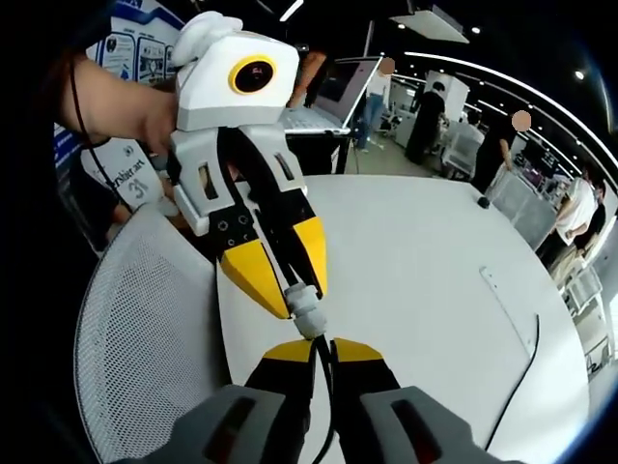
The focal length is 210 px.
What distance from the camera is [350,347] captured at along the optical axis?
93mm

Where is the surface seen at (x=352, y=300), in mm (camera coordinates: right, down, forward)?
(58, 97, 317)

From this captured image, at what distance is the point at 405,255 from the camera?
404 mm

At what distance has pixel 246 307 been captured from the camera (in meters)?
0.281

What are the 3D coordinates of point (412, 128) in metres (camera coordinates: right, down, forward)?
(1.747, -2.038, 3.017)

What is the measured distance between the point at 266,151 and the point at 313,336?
123mm

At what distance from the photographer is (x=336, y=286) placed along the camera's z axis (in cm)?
33.1

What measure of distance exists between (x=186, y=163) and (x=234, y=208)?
42mm

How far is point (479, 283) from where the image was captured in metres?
0.373

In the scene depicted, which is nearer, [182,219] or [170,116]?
[170,116]

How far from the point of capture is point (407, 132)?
3357mm

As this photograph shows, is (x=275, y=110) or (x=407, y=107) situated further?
(x=407, y=107)

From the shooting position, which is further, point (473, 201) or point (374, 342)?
point (473, 201)

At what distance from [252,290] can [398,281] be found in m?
0.313

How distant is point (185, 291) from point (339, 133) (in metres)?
0.505

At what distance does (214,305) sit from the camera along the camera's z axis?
0.944 feet

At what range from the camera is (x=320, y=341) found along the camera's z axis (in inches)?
4.31
